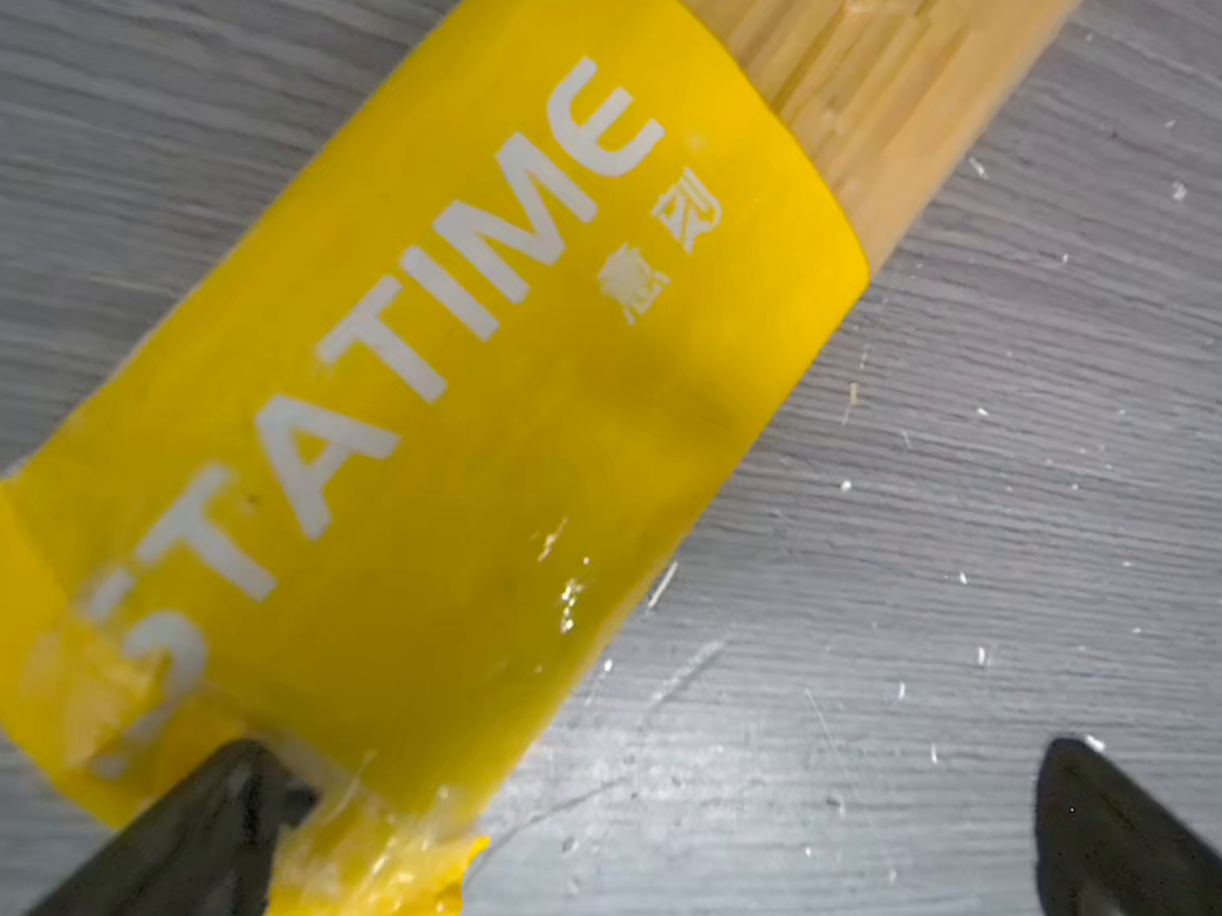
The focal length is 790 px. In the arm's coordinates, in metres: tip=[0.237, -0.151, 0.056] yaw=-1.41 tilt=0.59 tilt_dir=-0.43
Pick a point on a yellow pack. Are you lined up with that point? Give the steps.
Yellow pack: pixel (347, 525)
Spot straight below the gripper: (577, 705)
Offset right in the picture ≈ -0.033 m
Offset up in the picture ≈ 0.030 m
Picture right, in the arm's axes = (cos(yaw), sin(yaw)) = (cos(-1.41), sin(-1.41)) = (0.160, -0.987)
Picture up, in the arm's axes = (-sin(yaw), cos(yaw)) = (0.987, 0.160)
Move = offset right × picture right + offset up × picture up = -0.033 × (0.160, -0.987) + 0.030 × (0.987, 0.160) = (0.024, 0.037) m
Target = tip + move = (0.237, -0.151) + (0.024, 0.037) = (0.261, -0.114) m
Distance to move = √(0.024² + 0.037²) = 0.044 m
Lined up (within 0.02 m)? 0.044 ≥ 0.02, so no
